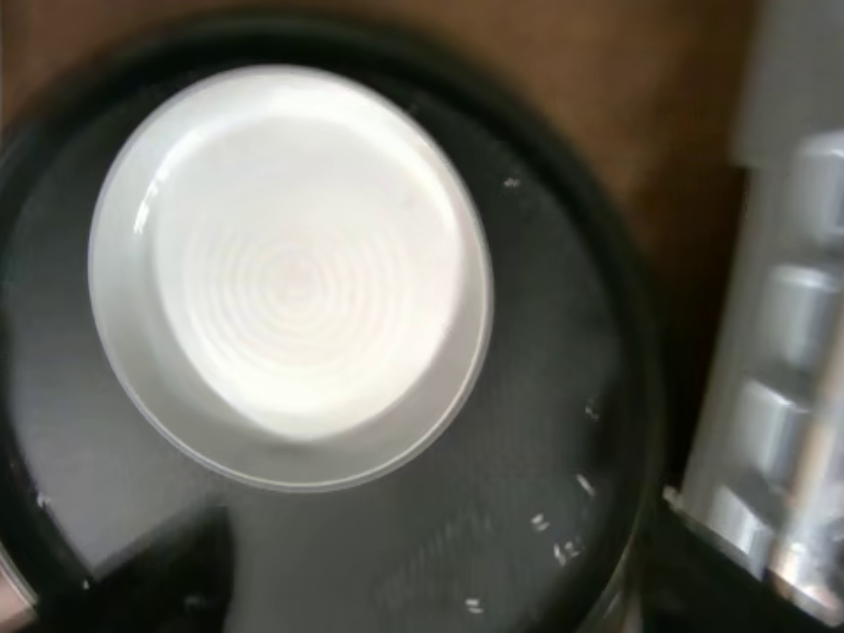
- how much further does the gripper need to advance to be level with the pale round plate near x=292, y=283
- Something like 0.183 m.
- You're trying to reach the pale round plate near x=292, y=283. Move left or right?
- The answer is left.
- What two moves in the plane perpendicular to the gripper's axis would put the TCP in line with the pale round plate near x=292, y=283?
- Move the gripper 0.065 m to the left and 0.029 m down.
